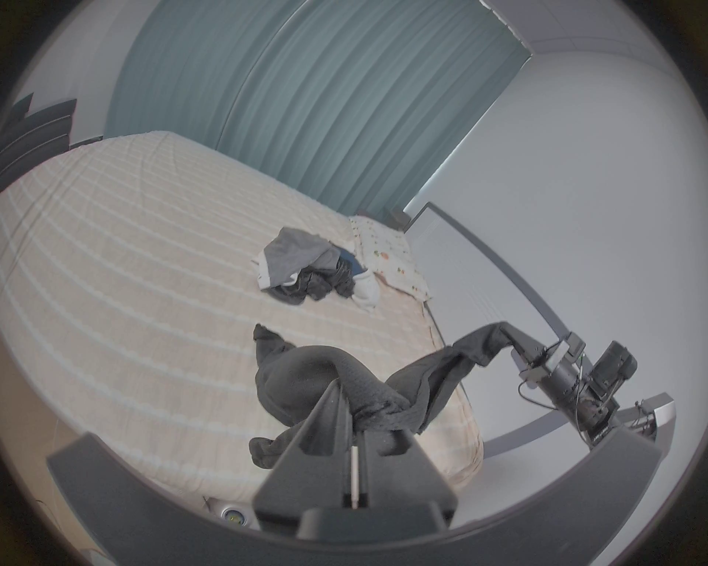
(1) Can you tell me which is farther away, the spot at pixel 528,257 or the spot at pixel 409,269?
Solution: The spot at pixel 409,269
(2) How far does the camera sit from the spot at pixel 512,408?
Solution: Around 0.434m
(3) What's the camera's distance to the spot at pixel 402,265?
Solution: Around 0.968m
